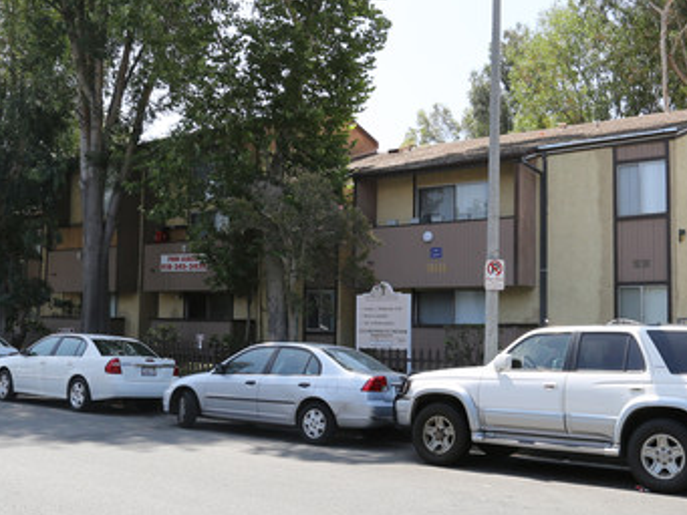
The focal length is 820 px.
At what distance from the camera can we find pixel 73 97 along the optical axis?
81.0 feet

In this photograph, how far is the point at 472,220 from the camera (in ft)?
65.8

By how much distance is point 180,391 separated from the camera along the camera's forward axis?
13.9 meters

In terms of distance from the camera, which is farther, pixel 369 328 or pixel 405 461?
pixel 369 328

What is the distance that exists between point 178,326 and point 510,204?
11.8 metres

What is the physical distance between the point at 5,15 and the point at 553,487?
23.3 metres

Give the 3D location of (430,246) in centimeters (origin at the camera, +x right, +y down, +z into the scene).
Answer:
(220, -28, 2074)

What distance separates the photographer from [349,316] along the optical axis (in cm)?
2292

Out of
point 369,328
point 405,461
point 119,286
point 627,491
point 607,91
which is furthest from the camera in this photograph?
point 607,91

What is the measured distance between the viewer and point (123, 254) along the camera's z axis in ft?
94.1

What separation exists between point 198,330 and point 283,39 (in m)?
9.98

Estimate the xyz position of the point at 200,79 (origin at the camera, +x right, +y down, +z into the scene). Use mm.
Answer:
(-3473, -4329, 20077)

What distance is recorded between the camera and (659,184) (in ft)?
59.7

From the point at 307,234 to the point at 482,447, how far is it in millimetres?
7987

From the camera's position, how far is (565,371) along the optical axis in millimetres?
9403

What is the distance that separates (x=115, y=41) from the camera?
69.7ft

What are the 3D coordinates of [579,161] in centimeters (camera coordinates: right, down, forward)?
(561, -227, 1943)

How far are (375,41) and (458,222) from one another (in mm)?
4896

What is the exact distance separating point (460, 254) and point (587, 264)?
9.94ft

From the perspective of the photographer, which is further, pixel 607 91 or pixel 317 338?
pixel 607 91

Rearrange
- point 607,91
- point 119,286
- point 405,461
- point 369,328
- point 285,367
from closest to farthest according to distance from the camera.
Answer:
point 405,461 → point 285,367 → point 369,328 → point 119,286 → point 607,91

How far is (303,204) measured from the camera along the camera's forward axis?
59.1 feet

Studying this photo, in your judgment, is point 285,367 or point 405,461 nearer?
point 405,461
